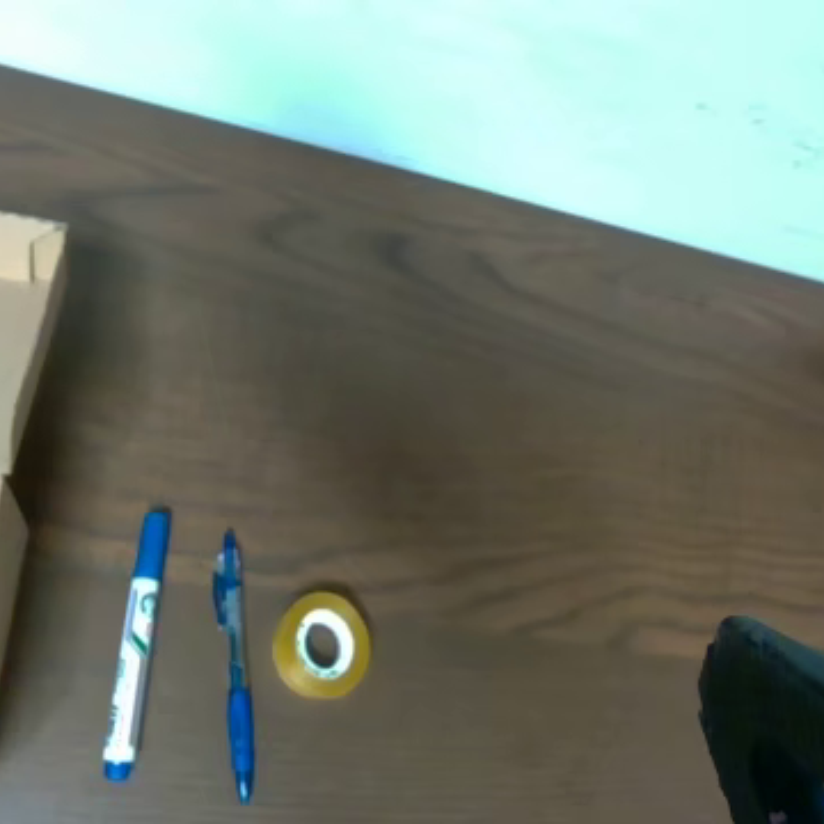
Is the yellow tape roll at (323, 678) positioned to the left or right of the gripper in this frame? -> Left, that's it.
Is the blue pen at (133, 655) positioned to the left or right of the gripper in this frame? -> Left, that's it.
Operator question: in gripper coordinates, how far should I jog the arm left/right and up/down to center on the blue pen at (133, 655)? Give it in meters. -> The sideways and vertical offset from the gripper's axis to the blue pen at (133, 655) is 0.112 m left and 0.214 m down.
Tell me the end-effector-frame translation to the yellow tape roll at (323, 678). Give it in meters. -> Shift 0.010 m left, 0.238 m down and 0.243 m forward.
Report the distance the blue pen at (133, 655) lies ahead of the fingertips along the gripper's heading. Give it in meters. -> 0.234 m along the approach axis.
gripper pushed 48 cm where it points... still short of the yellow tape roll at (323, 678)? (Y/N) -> N
